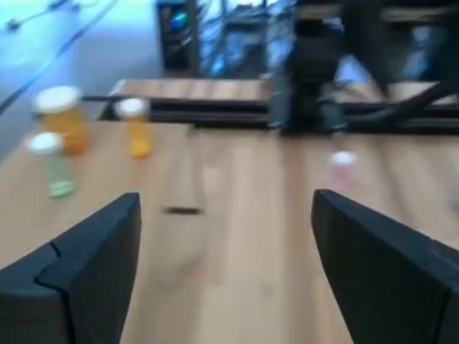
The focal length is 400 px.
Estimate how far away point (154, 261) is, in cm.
49.7
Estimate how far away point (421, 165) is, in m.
0.610
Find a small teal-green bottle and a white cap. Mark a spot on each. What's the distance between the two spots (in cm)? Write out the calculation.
Small teal-green bottle: pixel (45, 143), depth ≈ 35.6 cm
White cap: pixel (56, 99), depth ≈ 41.1 cm
Difference across the image ≈ 4.6 cm
Depth difference = 41.1 - 35.6 = 5.5 cm
Straight-line distance = sqrt(difference across the image^2 + depth difference^2) = sqrt(4.6^2 + 5.5^2) = 7.2 cm
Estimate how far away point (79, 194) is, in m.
0.386
